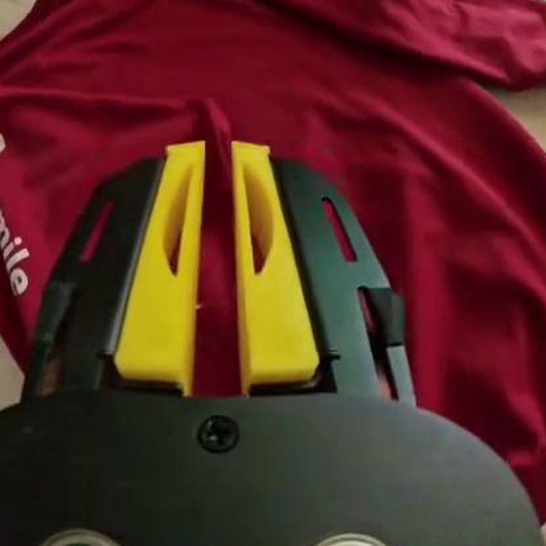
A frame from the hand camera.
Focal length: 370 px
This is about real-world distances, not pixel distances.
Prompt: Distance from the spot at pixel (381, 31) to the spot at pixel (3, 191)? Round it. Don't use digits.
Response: Thirty-one centimetres

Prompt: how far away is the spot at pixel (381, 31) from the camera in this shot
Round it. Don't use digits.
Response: Twenty-three centimetres

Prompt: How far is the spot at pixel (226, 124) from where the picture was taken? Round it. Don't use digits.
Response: Twenty-three centimetres

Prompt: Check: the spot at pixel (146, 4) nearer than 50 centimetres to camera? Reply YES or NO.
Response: YES

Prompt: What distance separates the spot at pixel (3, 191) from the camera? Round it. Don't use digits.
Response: Twenty-one centimetres

